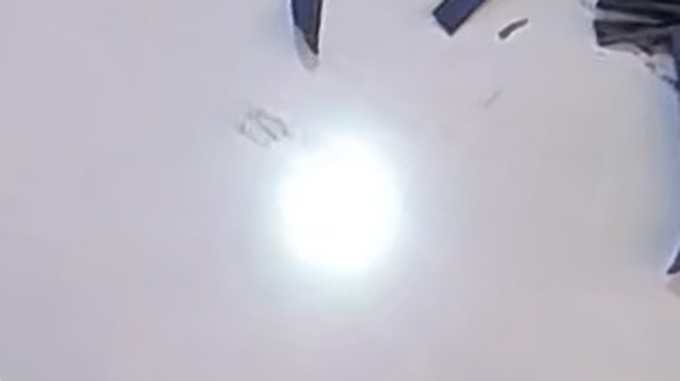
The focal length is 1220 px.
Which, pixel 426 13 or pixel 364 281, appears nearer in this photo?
pixel 364 281

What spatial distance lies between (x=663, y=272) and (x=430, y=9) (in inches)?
4.64

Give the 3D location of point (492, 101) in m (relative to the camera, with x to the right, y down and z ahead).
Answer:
(0.048, -0.028, 0.381)

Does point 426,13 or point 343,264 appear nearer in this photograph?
point 343,264

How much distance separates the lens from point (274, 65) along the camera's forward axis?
1.282 ft

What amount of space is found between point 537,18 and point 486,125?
0.153ft

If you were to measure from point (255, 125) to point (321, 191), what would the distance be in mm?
31

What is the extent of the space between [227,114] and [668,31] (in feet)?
0.470

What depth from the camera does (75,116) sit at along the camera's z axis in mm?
388

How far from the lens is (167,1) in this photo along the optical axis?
0.412m

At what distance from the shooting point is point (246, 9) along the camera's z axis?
40.4 cm

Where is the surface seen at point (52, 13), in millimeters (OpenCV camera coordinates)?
(-94, -58, 411)

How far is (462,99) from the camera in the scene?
1.250 ft

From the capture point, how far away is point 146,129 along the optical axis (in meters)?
0.386

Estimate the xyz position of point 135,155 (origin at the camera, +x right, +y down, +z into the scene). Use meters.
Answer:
(-0.063, -0.011, 0.381)

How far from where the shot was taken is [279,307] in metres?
0.357

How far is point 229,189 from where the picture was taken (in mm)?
375

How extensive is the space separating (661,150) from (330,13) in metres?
0.117

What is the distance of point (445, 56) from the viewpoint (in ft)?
1.289

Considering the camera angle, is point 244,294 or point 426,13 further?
point 426,13

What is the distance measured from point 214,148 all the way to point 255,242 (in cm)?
3.4
